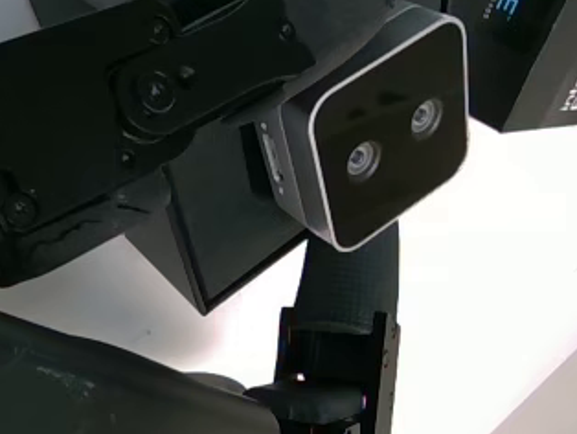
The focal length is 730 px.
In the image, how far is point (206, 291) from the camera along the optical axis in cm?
16.1

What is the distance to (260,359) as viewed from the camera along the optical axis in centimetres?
28.2

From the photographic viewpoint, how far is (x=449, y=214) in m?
0.339

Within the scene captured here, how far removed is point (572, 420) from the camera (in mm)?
773

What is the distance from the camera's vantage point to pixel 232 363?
0.885ft

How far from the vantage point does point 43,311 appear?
185 millimetres

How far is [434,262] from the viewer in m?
0.359

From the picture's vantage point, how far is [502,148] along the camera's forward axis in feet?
1.110

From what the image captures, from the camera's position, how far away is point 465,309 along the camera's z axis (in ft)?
1.448
